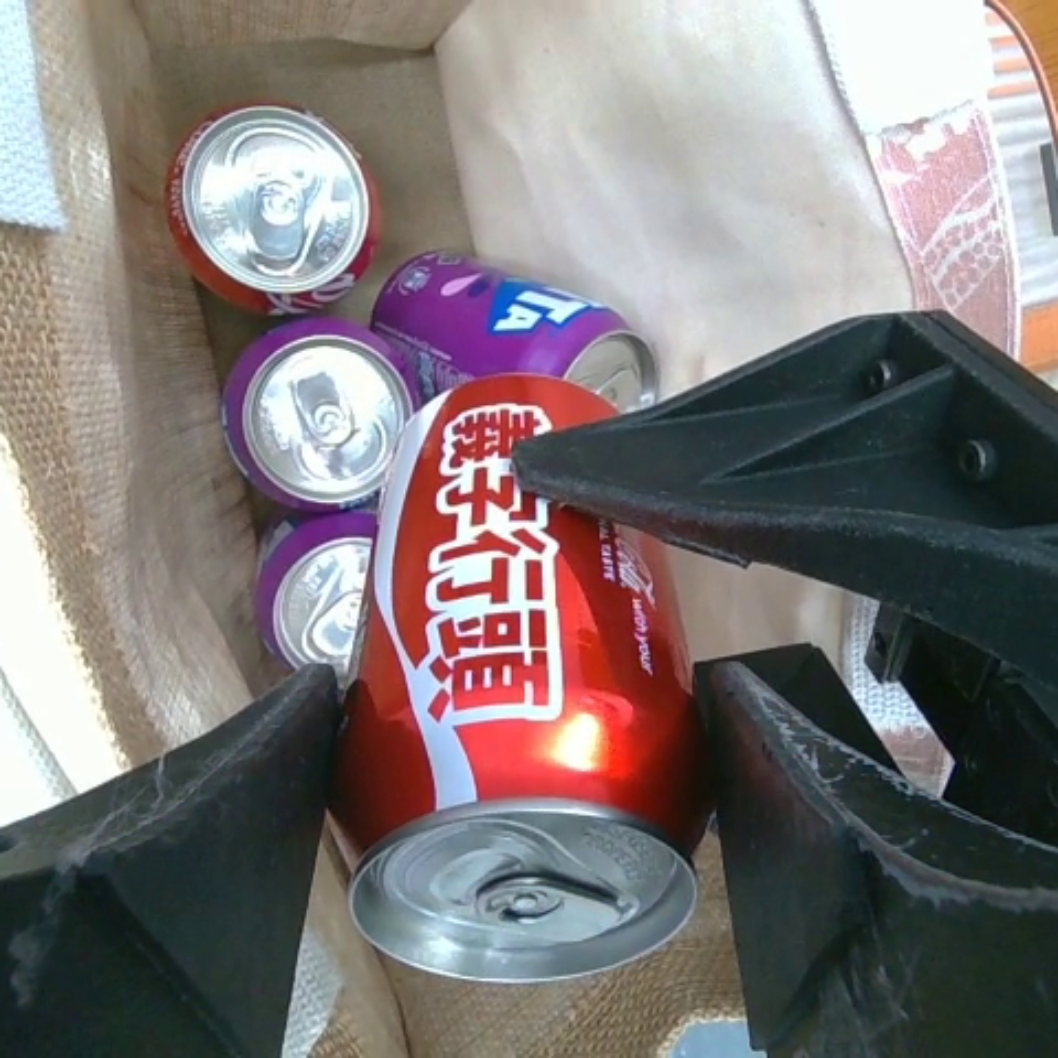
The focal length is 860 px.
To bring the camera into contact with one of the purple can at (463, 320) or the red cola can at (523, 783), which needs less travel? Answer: the red cola can
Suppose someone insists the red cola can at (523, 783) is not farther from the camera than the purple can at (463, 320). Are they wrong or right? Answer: right
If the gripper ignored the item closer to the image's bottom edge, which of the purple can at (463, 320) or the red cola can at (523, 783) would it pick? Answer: the purple can
